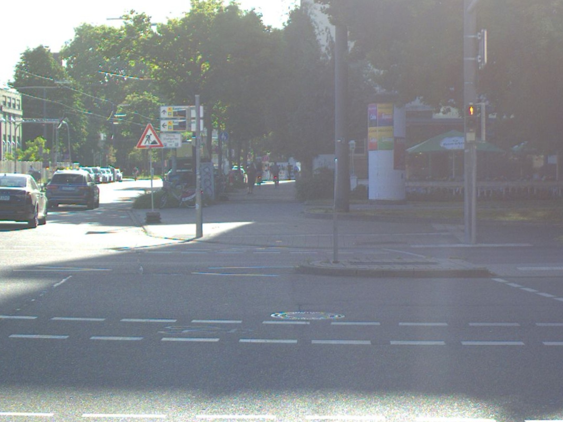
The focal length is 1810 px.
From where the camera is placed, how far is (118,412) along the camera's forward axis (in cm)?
1178

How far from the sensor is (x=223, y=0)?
3115 inches

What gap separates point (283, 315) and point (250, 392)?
20.7ft

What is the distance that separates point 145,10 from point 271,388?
66857 millimetres

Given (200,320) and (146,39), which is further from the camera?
(146,39)

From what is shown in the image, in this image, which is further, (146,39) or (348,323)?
(146,39)

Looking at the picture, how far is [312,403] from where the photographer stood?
12.3 metres

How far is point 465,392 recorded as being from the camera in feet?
42.8

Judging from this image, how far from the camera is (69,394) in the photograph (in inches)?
496

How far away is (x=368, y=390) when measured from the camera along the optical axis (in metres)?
13.2

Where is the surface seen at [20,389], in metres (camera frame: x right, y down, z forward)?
(-1.84, 1.26, 12.83)

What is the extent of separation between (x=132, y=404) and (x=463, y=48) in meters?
34.4

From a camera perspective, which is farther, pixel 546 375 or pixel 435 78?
pixel 435 78

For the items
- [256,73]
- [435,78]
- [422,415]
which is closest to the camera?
[422,415]

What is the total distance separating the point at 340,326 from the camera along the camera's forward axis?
1804cm

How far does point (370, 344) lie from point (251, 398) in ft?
13.0

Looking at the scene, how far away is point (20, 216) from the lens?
48.2m

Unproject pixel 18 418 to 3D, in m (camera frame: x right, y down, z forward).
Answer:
(-1.66, 1.30, 11.43)

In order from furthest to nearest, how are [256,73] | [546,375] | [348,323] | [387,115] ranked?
1. [256,73]
2. [387,115]
3. [348,323]
4. [546,375]

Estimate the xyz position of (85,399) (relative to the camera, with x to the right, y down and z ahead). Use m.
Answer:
(-1.34, 1.28, 12.42)

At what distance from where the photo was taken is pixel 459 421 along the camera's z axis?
37.7 feet

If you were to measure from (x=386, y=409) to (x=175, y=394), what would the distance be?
1.68 meters

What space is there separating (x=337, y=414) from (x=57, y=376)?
9.13ft
